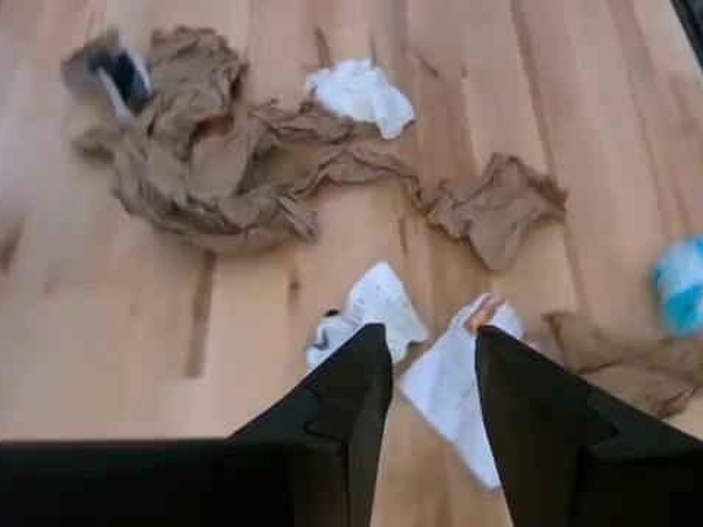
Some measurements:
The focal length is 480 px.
**What's the depth of the white paper near column 372, row 311 in this frame in centimetres? Reply in plain English.**
About 27.0 cm from the camera.

**How far does the spot at pixel column 180, row 431 lie from the point of view of this shot in centimetres? Reply in plain English.**
26.2 cm.

**the camera and the spot at pixel column 366, row 125 less than 80 cm apart?**
yes

**how far between the white paper near column 372, row 311 and the spot at pixel column 204, row 76
(in centimetres) Reply in plain English.**
Just about 22.1 cm.

**which is nearer, the spot at pixel column 27, row 233 or the spot at pixel column 498, row 357
Reply in plain English.**
That's the spot at pixel column 498, row 357.

**Less than 60 cm from the camera: is that where the spot at pixel column 204, row 316 is?**
yes

**distance from camera to the spot at pixel column 204, row 76 in centimetres? Reply in plain English.**
Estimated at 35.8 cm.

**Measure how far the spot at pixel column 366, row 125 and the spot at pixel column 618, row 150 are from each other. (in centimetres) Reply in plain English.**
18.0 cm

